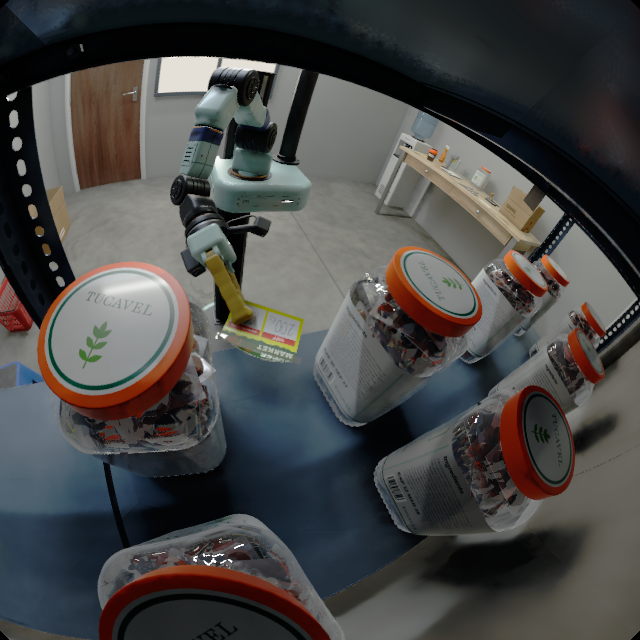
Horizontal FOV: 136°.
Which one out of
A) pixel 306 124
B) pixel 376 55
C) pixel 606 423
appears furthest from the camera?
pixel 306 124

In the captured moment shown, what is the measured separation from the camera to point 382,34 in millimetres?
71

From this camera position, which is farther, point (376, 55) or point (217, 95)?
point (217, 95)

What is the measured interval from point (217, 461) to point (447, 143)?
3549 millimetres

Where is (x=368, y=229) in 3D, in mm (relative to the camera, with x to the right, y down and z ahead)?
(501, -935, 2642)

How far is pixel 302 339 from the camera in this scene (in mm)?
463

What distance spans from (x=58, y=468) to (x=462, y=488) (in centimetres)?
49.4

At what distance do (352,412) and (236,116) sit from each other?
1.876 ft

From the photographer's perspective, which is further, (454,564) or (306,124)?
(306,124)

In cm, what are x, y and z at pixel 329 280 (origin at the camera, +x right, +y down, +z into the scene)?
(6.9, -28.9, 194.9)

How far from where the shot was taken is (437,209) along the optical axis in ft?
9.444

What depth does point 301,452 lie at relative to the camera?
341 mm

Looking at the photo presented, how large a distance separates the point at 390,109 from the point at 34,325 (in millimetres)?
4280

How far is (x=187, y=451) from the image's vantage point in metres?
0.159

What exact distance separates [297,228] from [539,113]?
2347 millimetres

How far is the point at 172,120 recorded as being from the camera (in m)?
1.921

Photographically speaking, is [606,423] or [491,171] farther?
[491,171]

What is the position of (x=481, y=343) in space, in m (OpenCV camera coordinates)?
(0.331, 0.048, 0.482)

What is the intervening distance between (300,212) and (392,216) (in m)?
1.251

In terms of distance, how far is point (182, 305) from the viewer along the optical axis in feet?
0.504

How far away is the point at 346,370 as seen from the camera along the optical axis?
32.3 centimetres

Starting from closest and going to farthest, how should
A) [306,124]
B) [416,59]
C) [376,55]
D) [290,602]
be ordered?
1. [290,602]
2. [416,59]
3. [376,55]
4. [306,124]

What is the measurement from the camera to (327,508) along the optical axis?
11.73 inches
